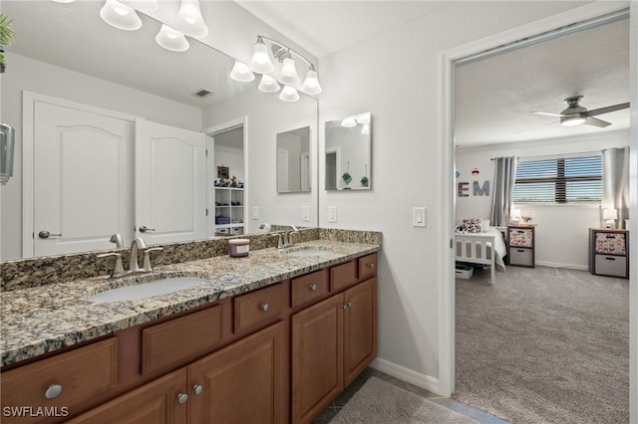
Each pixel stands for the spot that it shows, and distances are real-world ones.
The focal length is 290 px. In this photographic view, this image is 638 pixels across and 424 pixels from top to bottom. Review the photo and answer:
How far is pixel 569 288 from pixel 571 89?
8.87 ft

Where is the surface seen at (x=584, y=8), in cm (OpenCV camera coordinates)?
(129, -99, 142)

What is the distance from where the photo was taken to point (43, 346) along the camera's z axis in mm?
638

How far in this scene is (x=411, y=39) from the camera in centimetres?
194

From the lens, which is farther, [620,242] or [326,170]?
[620,242]

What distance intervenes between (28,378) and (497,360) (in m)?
2.63

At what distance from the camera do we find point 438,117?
183cm

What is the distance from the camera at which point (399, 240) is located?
6.60 ft

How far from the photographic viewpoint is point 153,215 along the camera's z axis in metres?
1.45

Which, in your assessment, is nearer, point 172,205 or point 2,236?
point 2,236

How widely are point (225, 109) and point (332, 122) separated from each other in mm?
856

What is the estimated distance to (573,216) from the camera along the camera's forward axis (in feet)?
17.8

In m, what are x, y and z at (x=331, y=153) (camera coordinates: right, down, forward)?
(0.10, -0.47, 2.34)

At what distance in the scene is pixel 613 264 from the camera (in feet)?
15.5

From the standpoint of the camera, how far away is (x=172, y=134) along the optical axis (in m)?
1.53

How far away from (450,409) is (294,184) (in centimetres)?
178

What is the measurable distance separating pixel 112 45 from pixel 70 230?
841mm

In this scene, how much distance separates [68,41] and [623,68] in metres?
4.16

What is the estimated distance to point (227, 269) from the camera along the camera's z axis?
1368 mm

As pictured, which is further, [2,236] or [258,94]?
[258,94]

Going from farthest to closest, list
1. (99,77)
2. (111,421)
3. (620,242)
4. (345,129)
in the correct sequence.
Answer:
1. (620,242)
2. (345,129)
3. (99,77)
4. (111,421)

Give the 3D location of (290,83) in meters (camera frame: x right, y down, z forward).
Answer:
(-0.20, -0.90, 2.04)

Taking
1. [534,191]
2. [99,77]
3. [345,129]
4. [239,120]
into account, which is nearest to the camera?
[99,77]
